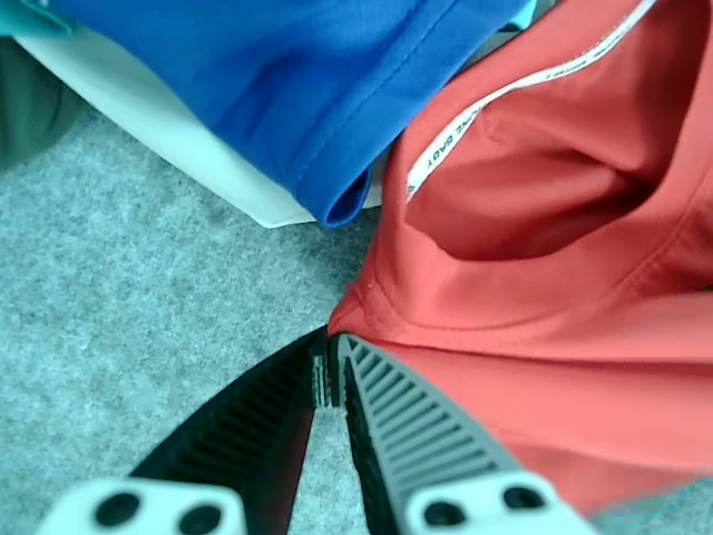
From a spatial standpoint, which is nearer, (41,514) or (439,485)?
(439,485)

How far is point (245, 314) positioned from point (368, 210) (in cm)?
5.2

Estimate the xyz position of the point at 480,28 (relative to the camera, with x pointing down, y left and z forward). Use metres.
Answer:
(-0.050, -0.029, 0.109)

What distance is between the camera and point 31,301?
160mm

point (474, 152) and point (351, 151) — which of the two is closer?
point (351, 151)

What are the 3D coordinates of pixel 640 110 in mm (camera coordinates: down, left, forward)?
(-43, -84, 145)

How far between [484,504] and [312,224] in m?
0.102

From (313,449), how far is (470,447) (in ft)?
0.355

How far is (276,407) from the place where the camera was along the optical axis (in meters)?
0.101

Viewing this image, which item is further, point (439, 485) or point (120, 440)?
point (120, 440)

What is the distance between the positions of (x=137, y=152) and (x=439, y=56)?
3.60 inches

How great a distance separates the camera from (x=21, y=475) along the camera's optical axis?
17.7cm

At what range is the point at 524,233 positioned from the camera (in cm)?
15.1

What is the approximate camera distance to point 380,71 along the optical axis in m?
0.112

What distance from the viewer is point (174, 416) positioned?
0.174m

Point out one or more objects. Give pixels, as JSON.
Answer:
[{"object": "red hem", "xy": [368, 318]}]

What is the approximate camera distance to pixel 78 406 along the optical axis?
171mm

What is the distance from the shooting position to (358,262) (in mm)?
163
